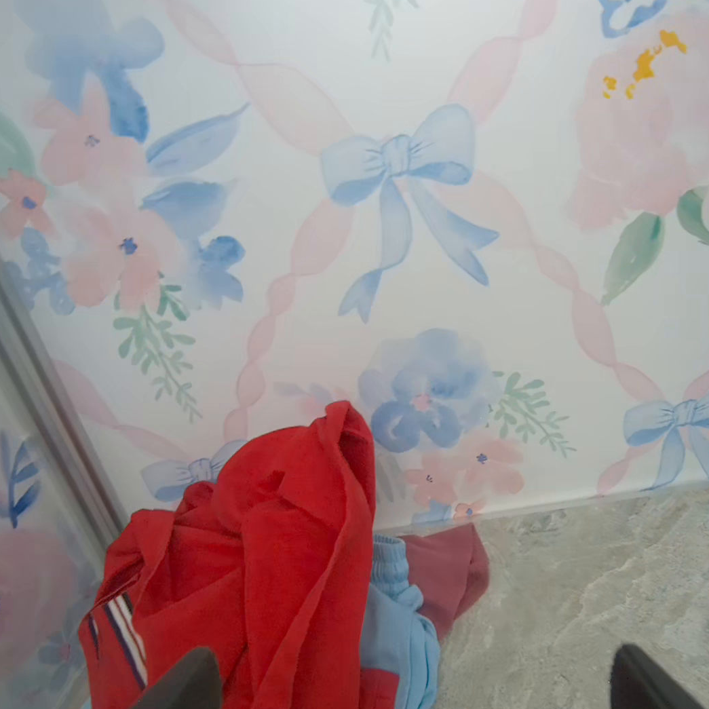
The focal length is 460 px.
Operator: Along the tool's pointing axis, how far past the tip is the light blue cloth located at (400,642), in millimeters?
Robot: 184
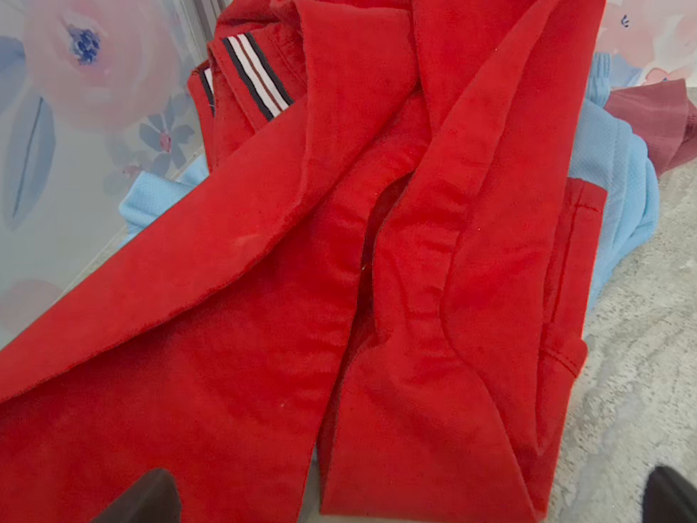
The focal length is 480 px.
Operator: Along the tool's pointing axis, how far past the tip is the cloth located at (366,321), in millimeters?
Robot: 101
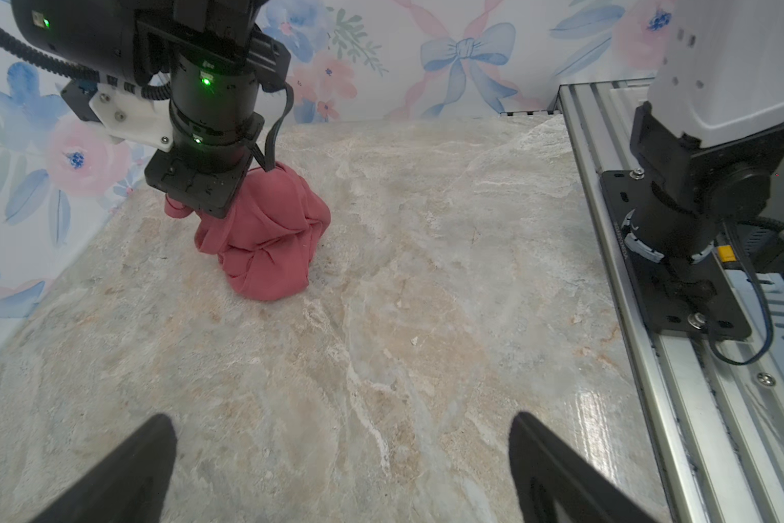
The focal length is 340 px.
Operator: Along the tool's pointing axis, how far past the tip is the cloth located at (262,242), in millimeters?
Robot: 273
